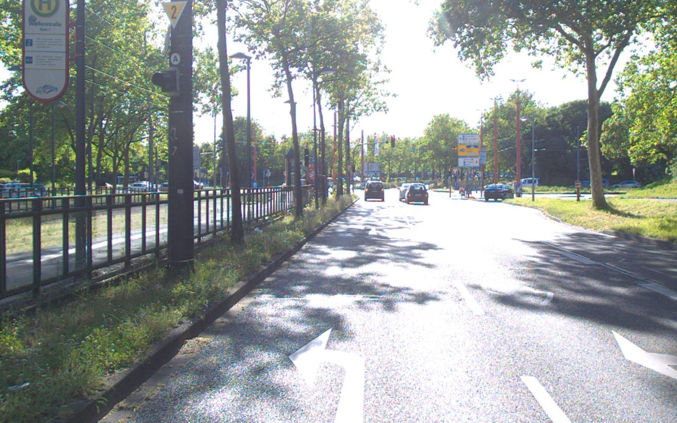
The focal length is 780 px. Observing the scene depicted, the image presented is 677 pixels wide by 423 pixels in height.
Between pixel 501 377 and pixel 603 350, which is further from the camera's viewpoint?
pixel 603 350

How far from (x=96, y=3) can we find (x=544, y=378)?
1481 inches

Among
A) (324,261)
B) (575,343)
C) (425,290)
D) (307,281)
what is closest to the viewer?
(575,343)

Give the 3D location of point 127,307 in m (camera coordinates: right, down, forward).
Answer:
(-2.20, 0.95, 8.39)

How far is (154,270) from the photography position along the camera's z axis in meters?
11.3

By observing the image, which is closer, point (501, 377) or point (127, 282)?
point (501, 377)

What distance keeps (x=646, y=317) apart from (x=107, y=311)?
19.7 ft

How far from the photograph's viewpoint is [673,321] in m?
8.80

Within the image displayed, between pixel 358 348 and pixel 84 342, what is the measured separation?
7.92ft

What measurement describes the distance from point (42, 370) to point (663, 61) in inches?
1411

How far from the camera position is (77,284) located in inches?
364

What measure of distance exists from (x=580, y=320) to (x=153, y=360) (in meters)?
4.95

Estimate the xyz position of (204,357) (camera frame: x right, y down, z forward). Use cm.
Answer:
(-118, 122, 706)

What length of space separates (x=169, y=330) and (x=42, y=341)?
1.17 m

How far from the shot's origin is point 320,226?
24.5m

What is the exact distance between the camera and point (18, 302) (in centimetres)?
778

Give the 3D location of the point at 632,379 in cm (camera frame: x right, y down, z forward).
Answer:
(238, 130, 623)

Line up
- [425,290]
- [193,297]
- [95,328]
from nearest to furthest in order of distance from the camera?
[95,328] → [193,297] → [425,290]

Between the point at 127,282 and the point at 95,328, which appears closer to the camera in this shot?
the point at 95,328

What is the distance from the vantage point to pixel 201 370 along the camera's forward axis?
6605 millimetres

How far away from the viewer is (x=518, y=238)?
22394 mm

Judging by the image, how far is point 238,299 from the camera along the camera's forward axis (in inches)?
388

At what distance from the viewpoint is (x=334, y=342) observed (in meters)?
7.74
